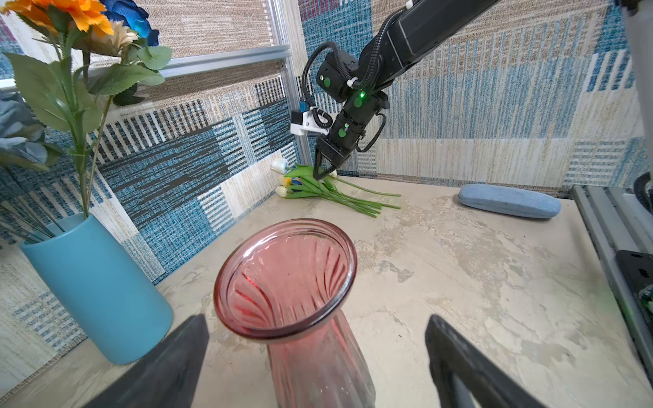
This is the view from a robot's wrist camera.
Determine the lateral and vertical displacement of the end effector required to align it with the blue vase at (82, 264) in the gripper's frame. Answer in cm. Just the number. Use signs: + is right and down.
-29.3, 11.6

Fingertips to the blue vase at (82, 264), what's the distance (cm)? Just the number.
35.6

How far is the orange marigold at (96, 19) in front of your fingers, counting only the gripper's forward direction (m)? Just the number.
0.224

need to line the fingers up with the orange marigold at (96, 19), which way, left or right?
left

